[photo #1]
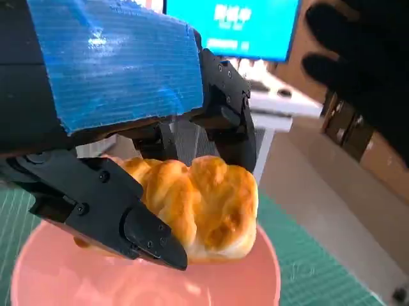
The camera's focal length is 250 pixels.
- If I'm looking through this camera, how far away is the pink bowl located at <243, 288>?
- about 224 mm
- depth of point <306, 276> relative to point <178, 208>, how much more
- about 184 mm
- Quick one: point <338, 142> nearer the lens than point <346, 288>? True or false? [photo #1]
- false
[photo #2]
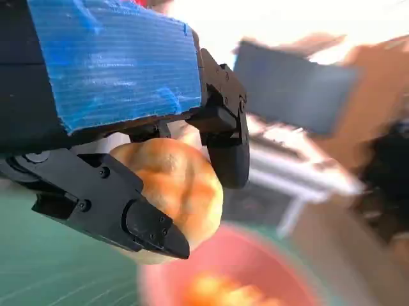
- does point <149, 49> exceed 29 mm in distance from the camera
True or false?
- true
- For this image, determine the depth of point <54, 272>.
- about 315 mm
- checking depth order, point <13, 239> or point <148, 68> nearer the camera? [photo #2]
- point <148, 68>
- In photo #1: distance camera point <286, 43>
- about 1089 mm
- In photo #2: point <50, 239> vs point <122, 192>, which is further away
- point <50, 239>
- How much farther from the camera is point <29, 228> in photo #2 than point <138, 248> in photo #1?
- 277 mm
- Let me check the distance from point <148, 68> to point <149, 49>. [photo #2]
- about 5 mm
